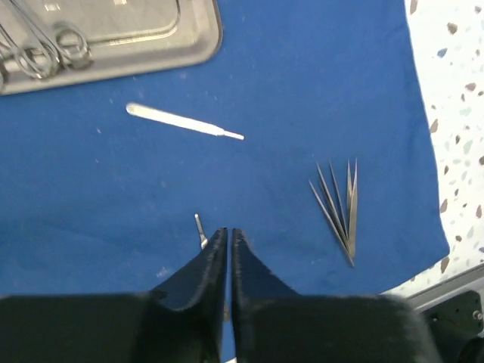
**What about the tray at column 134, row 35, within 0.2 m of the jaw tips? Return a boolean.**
False

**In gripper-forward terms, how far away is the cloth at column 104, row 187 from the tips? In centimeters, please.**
11 cm.

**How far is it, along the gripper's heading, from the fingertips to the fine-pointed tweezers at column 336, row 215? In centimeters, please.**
14 cm.

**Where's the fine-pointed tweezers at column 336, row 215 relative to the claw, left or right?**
Right.

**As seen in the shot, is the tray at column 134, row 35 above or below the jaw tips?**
Above.

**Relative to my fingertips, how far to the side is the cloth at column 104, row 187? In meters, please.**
Left 0.13 m.

